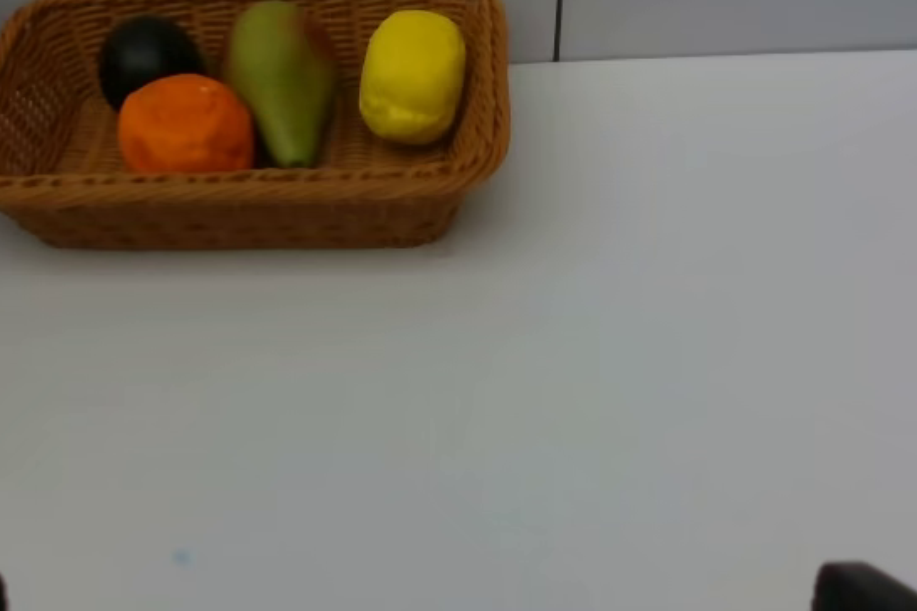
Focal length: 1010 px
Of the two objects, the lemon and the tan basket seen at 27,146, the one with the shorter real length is the lemon.
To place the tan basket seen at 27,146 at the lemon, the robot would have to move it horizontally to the right in the image.
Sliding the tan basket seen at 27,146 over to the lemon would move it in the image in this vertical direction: up.
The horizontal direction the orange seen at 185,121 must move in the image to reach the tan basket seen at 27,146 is left.
